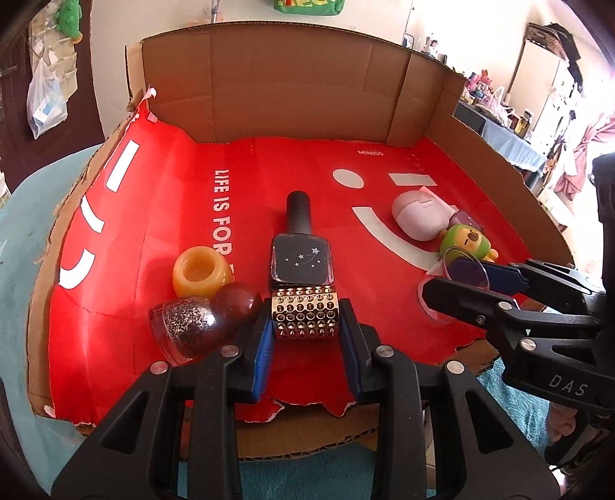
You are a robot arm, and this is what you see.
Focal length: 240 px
Quick one: is the gold studded cylinder at pixel 302,311 under 0.017 metres wide?
no
Could you estimate how far the gold studded cylinder at pixel 302,311 is from the camera?
roughly 0.101 metres
